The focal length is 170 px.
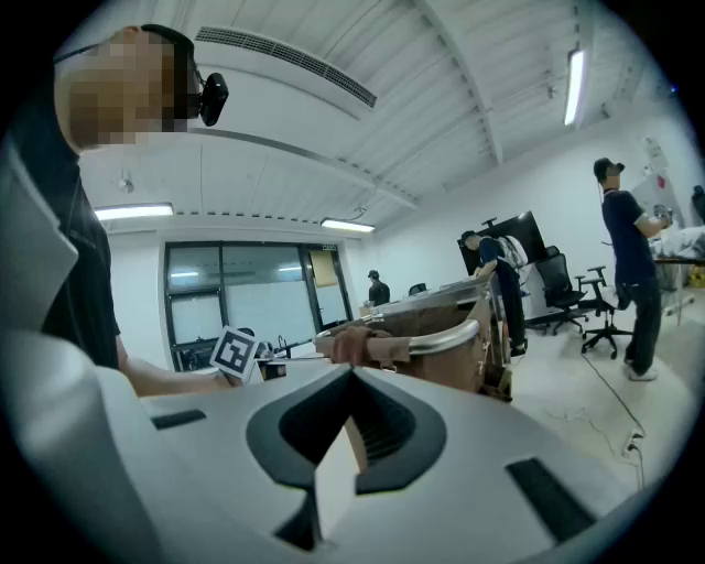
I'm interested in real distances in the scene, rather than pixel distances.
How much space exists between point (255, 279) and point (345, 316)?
218.8 centimetres

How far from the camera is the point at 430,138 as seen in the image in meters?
1.763

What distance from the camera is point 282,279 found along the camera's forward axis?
337.0cm

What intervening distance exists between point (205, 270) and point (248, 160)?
216.7 centimetres

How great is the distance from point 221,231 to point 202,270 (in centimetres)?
81.1

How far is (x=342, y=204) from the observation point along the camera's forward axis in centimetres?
303.6

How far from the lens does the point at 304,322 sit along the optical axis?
3453mm

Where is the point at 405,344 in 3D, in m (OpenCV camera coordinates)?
(0.075, 0.090, 0.221)

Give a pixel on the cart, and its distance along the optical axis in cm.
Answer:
(484, 311), 26.2 cm

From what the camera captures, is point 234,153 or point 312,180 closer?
point 234,153

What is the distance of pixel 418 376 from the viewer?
220 mm

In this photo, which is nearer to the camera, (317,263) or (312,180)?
(312,180)

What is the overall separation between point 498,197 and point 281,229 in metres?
4.102

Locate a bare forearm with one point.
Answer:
(158, 378)

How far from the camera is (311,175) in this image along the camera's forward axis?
2131 mm

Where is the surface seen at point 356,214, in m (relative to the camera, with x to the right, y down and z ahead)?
(0.078, -1.462, 3.526)

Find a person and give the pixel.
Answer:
(624, 264)

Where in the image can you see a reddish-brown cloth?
[355, 342]

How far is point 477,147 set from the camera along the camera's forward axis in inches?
75.50

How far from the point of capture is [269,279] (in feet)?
10.513

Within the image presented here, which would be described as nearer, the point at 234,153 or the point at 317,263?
the point at 234,153
